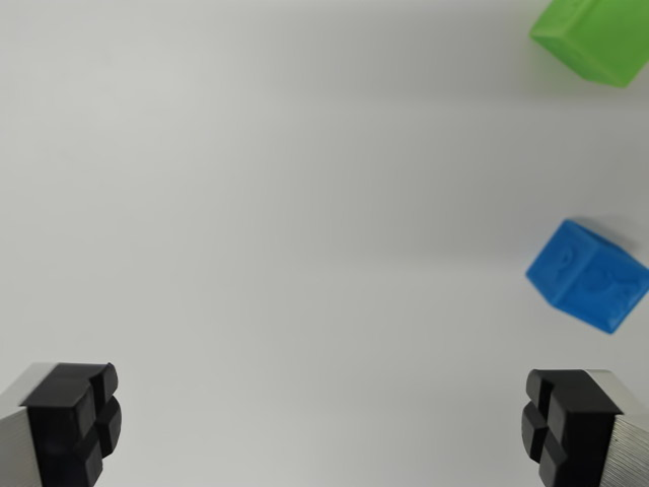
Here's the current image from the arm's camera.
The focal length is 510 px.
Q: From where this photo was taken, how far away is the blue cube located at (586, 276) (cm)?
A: 35.5
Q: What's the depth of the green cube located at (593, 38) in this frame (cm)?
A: 29.9
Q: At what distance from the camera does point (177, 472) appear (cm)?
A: 48.0
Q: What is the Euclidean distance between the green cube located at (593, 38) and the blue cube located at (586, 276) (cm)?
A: 15.4
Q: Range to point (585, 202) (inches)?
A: 15.4
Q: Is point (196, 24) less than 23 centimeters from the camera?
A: No.
